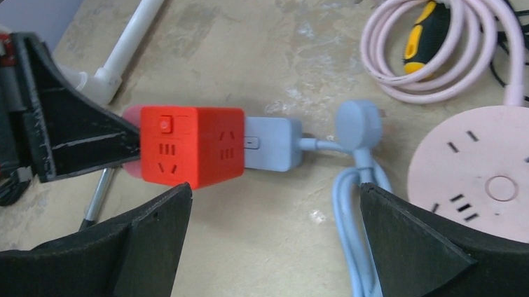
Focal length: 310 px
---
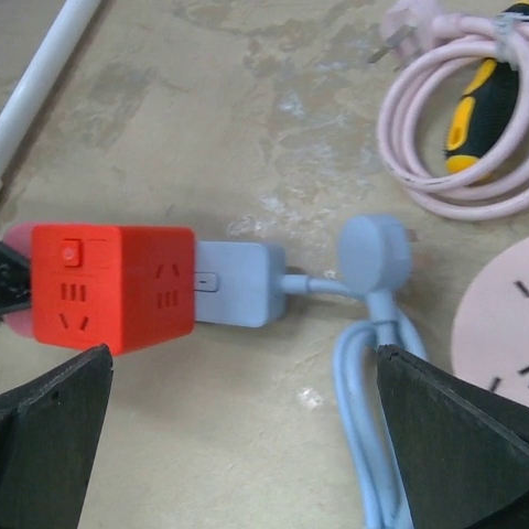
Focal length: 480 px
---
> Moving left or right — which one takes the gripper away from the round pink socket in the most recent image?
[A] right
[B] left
[A] right
